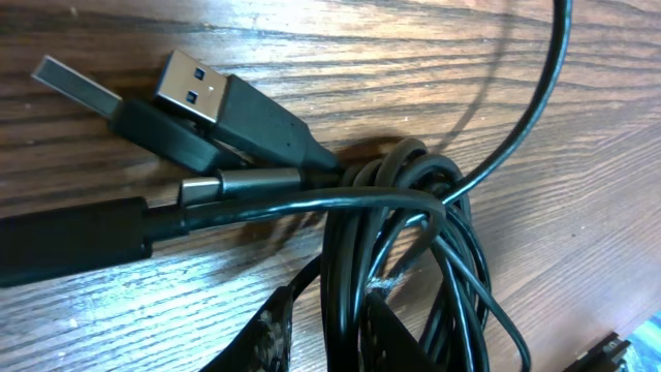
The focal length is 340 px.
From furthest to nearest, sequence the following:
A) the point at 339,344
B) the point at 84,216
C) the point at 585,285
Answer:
the point at 585,285 > the point at 339,344 > the point at 84,216

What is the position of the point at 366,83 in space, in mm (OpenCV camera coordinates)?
(10, -31, 101)

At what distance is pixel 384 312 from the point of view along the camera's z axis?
7.6 centimetres

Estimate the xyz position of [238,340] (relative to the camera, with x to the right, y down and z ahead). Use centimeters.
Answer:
(-1.8, 2.9, 6.4)

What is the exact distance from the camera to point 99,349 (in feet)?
0.31

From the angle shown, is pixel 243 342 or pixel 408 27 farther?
pixel 408 27

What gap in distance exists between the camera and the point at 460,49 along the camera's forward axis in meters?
0.11

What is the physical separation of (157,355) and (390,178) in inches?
3.56

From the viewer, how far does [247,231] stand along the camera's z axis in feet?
0.33

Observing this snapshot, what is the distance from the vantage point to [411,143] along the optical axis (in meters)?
0.11

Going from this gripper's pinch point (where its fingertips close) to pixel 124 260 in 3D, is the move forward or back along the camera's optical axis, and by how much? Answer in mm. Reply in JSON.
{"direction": "back", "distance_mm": 31}

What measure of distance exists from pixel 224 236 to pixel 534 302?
0.807 ft

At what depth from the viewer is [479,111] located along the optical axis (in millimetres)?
132

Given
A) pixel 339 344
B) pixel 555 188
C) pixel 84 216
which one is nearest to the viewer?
pixel 84 216

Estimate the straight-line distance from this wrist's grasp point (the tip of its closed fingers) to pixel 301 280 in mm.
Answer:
15

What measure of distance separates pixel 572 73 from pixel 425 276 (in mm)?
116

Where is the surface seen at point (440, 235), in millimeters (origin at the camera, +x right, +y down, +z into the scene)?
(38, 17, 118)

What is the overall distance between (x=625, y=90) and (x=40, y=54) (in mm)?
251

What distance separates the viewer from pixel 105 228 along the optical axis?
0.06 meters

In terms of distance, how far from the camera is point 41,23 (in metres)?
0.06

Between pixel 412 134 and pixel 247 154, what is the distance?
0.06 metres

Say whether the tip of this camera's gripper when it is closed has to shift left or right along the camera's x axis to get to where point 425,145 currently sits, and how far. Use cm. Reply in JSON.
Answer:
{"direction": "right", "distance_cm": 3.3}

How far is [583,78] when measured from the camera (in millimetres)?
159

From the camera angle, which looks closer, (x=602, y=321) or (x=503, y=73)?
(x=503, y=73)

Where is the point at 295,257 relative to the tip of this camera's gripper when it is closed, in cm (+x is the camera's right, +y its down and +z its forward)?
(-1.1, -0.9, 2.0)

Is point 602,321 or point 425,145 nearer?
point 425,145
